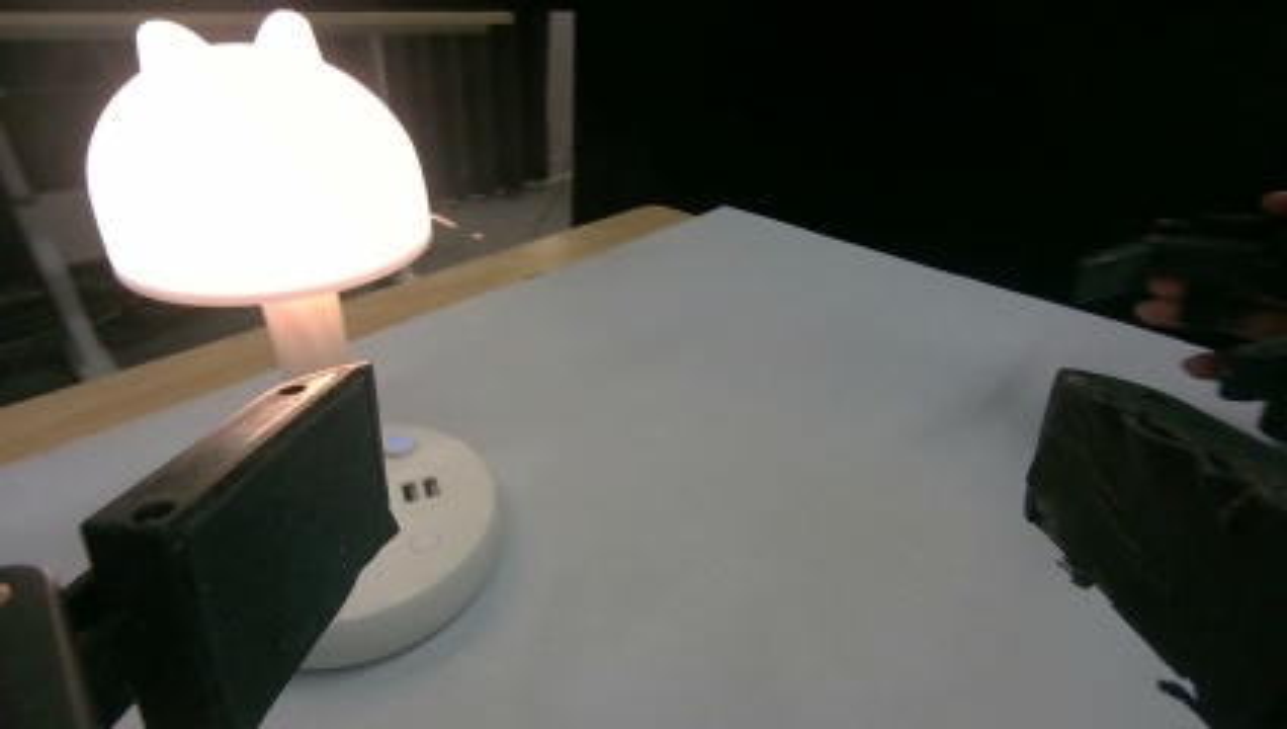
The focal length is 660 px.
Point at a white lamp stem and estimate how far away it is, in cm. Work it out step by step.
Position in the image: (305, 320)
Opposite edges: (274, 341), (341, 324)
Size in the image = sqrt((341 - 274)^2 + (341 - 324)^2) = 69 px
Physical size ≈ 2.1 cm
Depth = focal length * physical size / size in the image = 660 * 2.1 / 69 = 20.1 cm
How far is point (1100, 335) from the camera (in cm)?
50.6
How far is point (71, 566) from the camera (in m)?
0.268
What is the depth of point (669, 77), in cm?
105.9
